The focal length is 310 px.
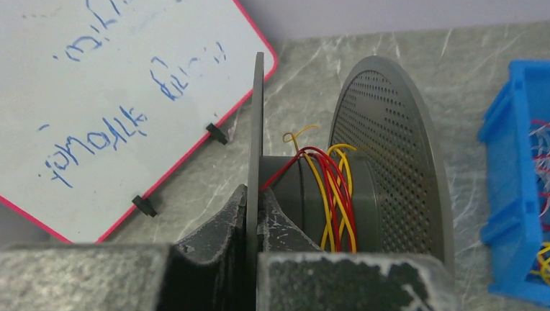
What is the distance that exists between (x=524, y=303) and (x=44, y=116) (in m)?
0.60

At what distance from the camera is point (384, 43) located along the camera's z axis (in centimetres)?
53.7

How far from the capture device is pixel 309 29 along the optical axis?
22.38 inches

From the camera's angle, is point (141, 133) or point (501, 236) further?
point (141, 133)

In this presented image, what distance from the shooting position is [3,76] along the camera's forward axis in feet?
1.19

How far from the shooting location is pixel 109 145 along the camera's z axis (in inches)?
16.73

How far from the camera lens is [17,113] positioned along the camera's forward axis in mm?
373

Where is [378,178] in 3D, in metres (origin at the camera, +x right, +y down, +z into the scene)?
(0.052, 0.011, 0.157)

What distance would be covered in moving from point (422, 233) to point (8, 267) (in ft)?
0.40

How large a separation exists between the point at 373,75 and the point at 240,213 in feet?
0.35

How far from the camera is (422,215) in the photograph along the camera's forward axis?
4.71 inches

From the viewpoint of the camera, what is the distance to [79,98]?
400 mm

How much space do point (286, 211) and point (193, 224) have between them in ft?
1.07

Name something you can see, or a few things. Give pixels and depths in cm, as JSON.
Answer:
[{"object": "dark grey spool", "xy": [390, 161], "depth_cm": 14.5}, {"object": "blue bin", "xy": [509, 197], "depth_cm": 31.4}]

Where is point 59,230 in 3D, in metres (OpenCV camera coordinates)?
(-0.294, 0.102, 0.414)

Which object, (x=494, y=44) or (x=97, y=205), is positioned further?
(x=494, y=44)

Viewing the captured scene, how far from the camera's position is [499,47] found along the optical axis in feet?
1.59

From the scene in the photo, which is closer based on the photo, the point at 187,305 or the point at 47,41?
the point at 187,305
